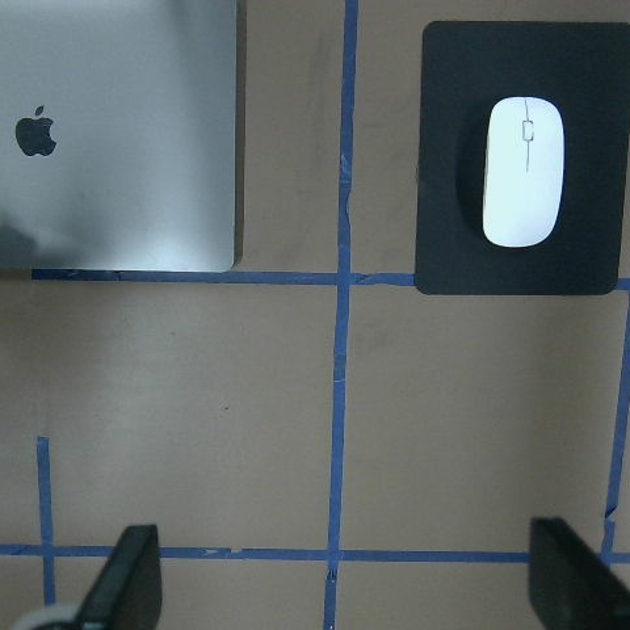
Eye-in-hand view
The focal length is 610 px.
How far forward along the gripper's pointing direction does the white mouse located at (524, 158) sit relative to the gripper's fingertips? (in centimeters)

31.4 centimeters from the fingertips.

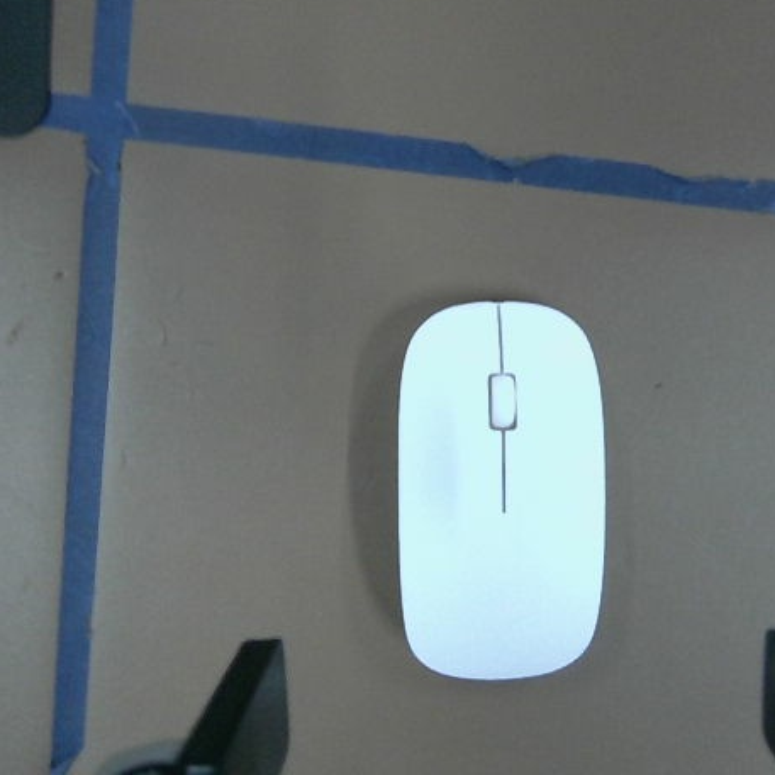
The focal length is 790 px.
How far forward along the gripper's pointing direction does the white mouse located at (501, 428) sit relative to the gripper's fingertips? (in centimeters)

6.5 centimeters from the fingertips.

